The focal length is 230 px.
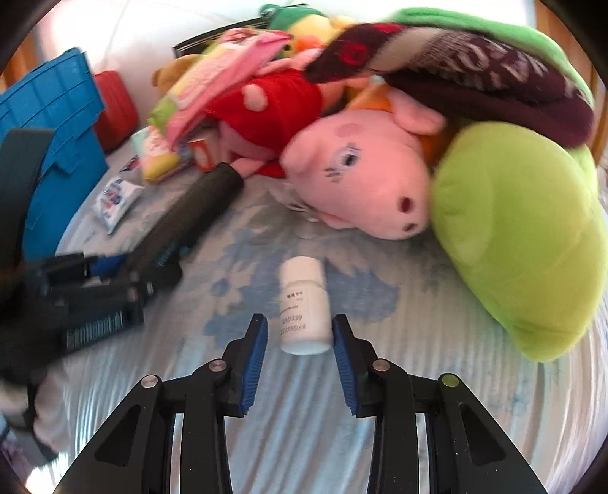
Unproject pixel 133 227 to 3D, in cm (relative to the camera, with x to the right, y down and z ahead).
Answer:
(-19.6, -3.8, 22.5)

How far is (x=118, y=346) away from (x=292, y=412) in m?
0.151

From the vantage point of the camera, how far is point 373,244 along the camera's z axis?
15.8 cm

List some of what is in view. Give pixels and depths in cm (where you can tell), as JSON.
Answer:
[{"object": "pink pig plush", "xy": [365, 182], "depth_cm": 11.1}, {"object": "small white bottle", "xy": [304, 304], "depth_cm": 11.5}, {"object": "blue crate", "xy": [57, 133]}, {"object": "lime green cushion", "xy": [521, 247]}, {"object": "blue-patterned sheet", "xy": [304, 424], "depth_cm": 10.2}]

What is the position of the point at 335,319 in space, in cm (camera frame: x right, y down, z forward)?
(1.7, 2.9, 11.1)

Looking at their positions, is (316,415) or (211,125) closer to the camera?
(316,415)

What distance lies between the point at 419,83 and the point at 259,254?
15.6cm

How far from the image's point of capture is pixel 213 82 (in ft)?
0.572

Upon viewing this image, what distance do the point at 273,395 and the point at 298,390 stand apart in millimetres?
14

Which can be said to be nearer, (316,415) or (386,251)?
(316,415)

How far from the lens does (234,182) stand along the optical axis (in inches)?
7.89

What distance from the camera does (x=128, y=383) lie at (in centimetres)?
12.3

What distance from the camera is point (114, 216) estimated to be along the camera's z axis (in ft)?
0.764

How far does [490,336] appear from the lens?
0.347ft

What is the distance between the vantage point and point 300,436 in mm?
99

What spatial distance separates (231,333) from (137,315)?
0.228 feet

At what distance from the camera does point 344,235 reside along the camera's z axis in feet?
0.545

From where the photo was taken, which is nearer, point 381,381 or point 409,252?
point 381,381
